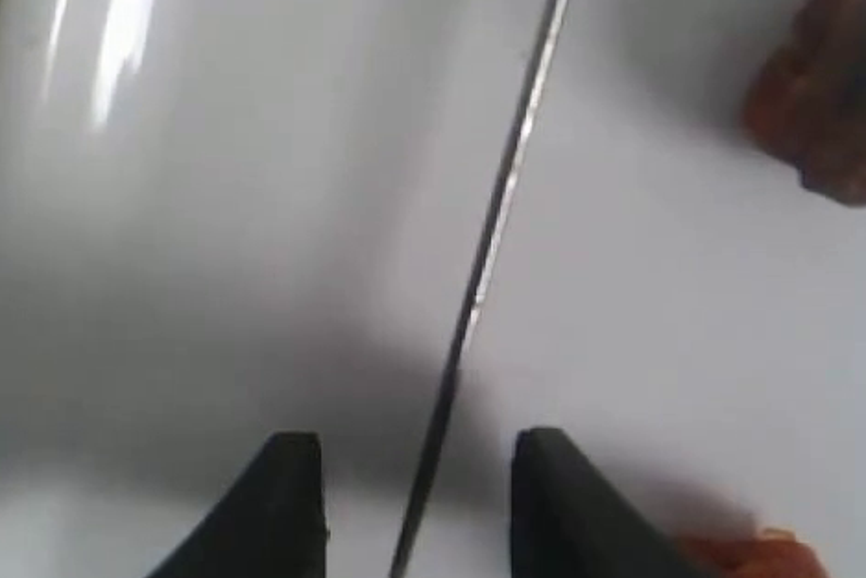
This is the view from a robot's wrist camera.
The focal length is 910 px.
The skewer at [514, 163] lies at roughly 5 in from the camera.
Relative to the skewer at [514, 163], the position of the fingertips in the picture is lower.
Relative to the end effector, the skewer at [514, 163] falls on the right.
